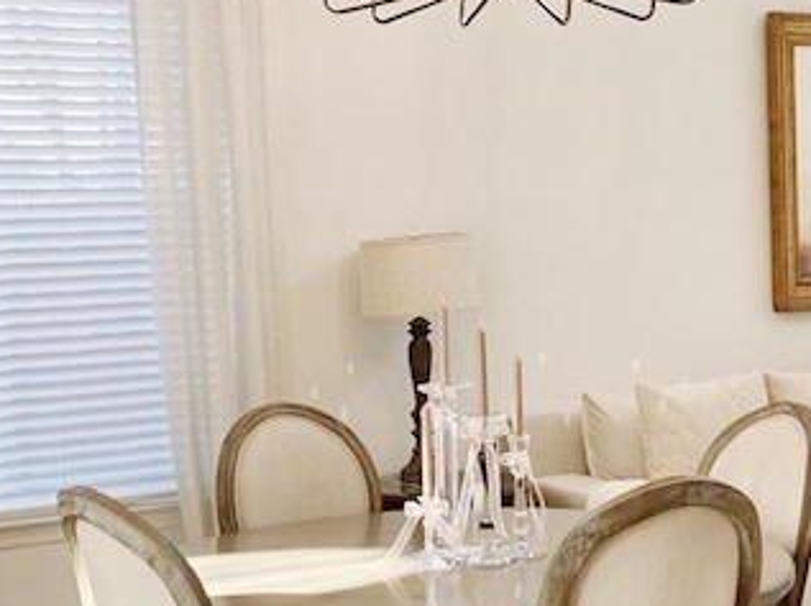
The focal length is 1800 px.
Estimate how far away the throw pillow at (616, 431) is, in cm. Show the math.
Endpoints: (607, 396), (617, 481)
Actual span ≈ 26.8 cm
Span in the image = √((617 - 607)² + (481 - 396)²) = 86 px
Distance = focal length × actual span / span in the image = 1800 × 26.8 / 86 = 560.9 cm
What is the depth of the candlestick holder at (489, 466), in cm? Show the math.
Endpoints: (451, 387), (451, 565)
Actual span ≈ 37.2 cm
Span in the image = 565 - 387 = 178 px
Distance = focal length × actual span / span in the image = 1800 × 37.2 / 178 = 376.2 cm
